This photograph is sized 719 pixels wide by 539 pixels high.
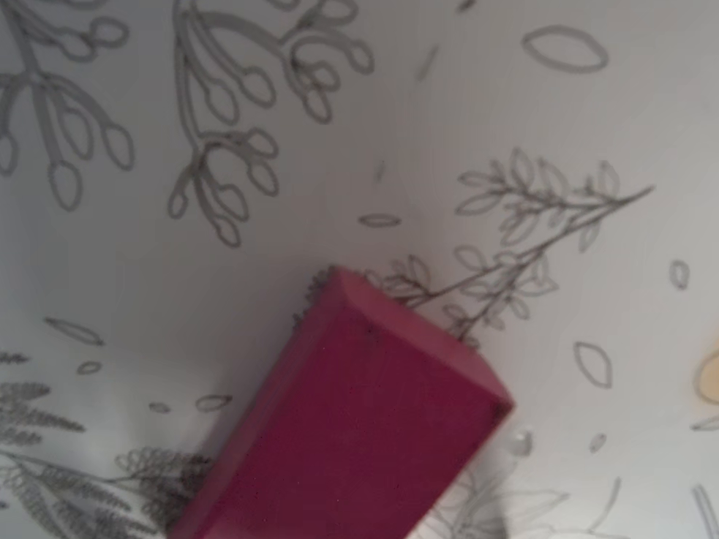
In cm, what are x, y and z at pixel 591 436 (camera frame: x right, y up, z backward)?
(4.0, -2.8, -8.9)

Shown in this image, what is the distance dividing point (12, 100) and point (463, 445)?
2.95 inches

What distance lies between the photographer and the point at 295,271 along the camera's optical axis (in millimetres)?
74

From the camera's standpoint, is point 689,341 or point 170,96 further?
point 689,341

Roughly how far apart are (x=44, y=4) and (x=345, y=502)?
7.4 cm

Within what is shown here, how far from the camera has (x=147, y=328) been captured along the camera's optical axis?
0.074 metres

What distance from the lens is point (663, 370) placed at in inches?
3.39

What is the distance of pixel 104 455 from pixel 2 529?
26 mm

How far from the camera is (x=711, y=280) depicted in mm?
82

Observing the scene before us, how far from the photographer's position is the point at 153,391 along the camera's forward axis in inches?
3.03

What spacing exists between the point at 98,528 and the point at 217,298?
4.9 centimetres

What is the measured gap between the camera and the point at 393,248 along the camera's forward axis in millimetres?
75

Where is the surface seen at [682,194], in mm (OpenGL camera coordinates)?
(46, 10, -77)

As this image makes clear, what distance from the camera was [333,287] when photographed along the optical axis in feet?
0.232

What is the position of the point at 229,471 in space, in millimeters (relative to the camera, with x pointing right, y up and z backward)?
(-20, -28, -70)

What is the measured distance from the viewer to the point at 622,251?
3.11 inches

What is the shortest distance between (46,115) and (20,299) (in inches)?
1.04

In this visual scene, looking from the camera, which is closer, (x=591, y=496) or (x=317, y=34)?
(x=317, y=34)

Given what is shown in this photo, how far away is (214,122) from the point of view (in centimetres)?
6.7

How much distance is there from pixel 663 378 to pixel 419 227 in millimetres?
49

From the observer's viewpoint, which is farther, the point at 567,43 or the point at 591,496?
the point at 591,496
